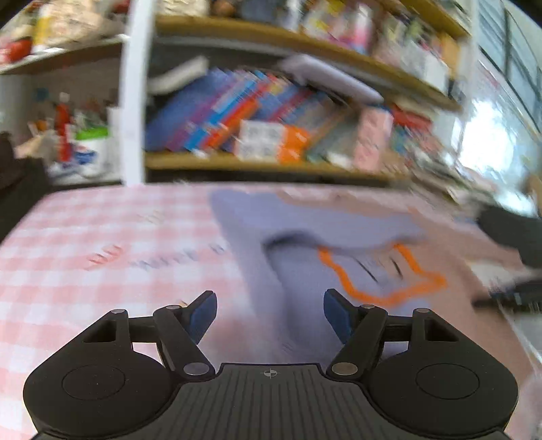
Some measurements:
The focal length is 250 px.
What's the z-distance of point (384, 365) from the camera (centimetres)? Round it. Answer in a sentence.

From where the picture was taken, point (384, 365) is about 6 cm away.

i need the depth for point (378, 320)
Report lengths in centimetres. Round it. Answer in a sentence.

Measured from the camera, point (378, 320) is 9 cm away.

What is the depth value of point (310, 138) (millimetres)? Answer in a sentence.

The estimated depth of point (310, 138) from the camera is 580 mm.

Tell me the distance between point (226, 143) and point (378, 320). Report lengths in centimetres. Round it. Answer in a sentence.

The Euclidean distance from point (226, 143) to point (378, 320) measures 52 cm.

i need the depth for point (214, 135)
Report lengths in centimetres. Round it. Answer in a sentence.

In this image, the depth of point (214, 135) is roughly 51 cm.

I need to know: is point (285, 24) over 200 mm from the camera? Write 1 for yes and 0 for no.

1

